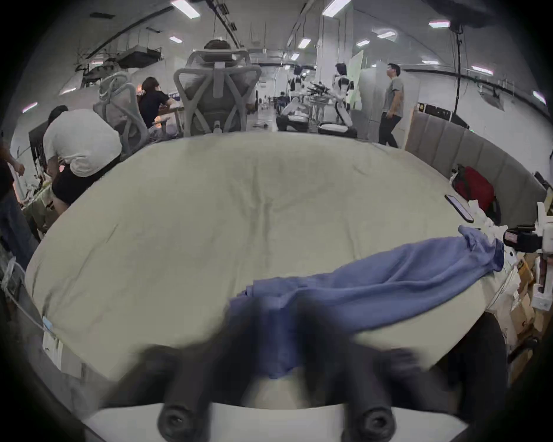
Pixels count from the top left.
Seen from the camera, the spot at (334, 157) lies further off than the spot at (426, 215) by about 0.265 m.
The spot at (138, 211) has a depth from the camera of 0.307 m.
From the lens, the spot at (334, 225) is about 0.287 m away.
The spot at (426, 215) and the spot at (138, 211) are 0.731 m apart.
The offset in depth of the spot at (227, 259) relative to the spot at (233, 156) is -0.339 m.
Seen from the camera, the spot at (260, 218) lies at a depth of 0.294 m.
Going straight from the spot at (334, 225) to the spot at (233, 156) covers 0.448 m.
